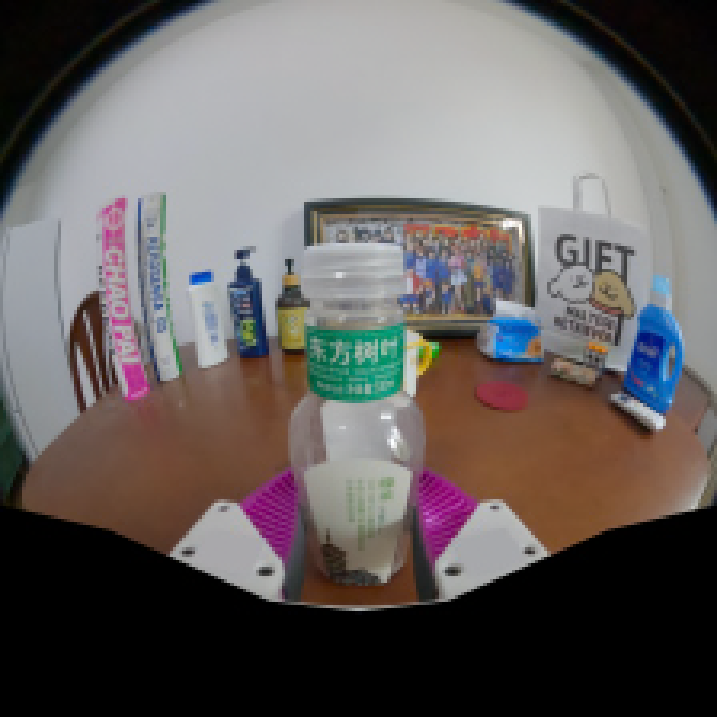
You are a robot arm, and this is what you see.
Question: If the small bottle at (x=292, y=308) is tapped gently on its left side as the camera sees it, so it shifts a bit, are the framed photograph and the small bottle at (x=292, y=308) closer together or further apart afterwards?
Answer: closer together

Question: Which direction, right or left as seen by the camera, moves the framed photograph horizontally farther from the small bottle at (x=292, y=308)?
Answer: right

